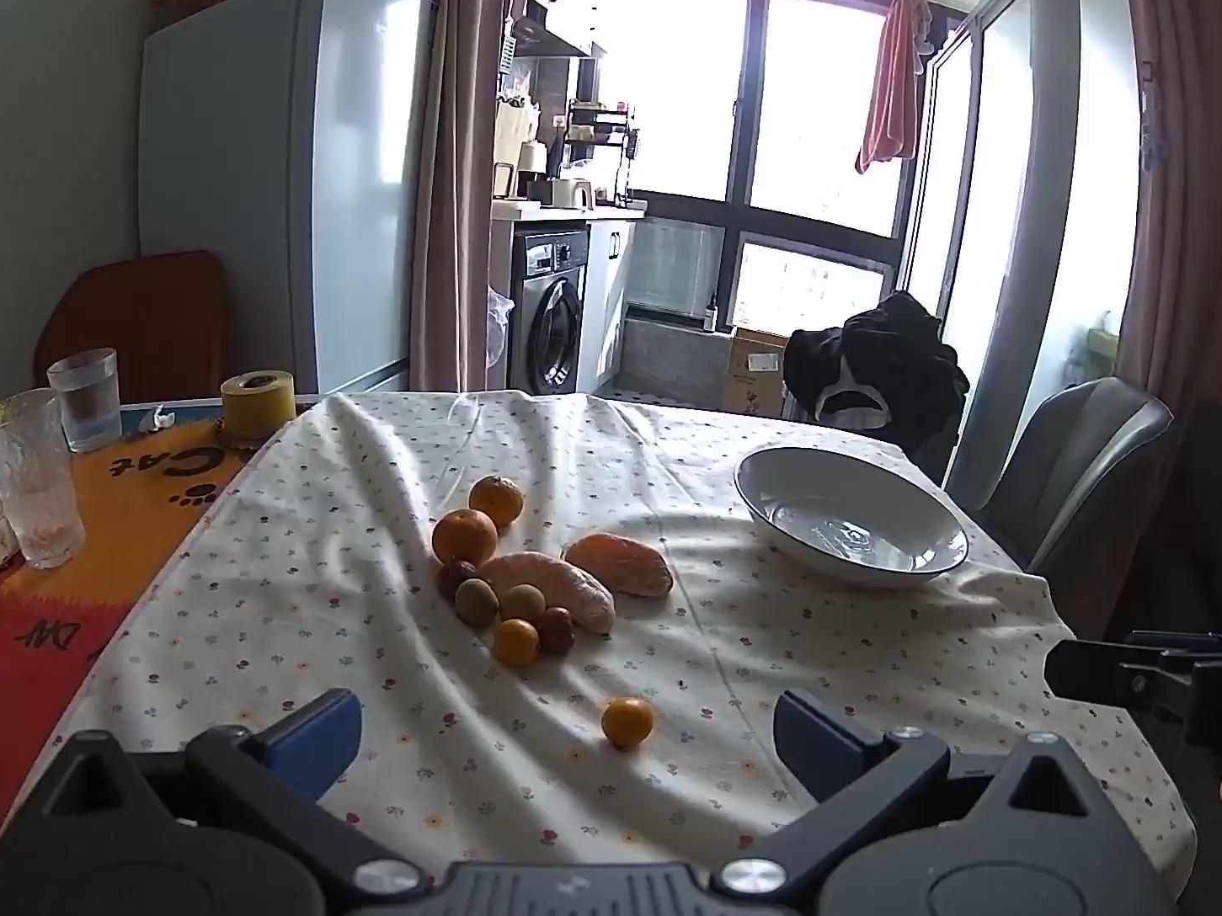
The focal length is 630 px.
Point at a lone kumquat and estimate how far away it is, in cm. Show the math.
Location: (629, 720)
Edge pixels: (627, 697), (627, 751)
Apparent span = 751 - 697 = 54 px
Real span ≈ 2.7 cm
Depth = focal length * real span / apparent span = 630 * 2.7 / 54 = 31.5 cm
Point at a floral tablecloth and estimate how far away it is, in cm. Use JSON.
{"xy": [746, 655], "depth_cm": 36.7}
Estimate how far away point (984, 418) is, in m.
1.251
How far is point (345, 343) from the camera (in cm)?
111.9
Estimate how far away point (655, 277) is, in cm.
291.0
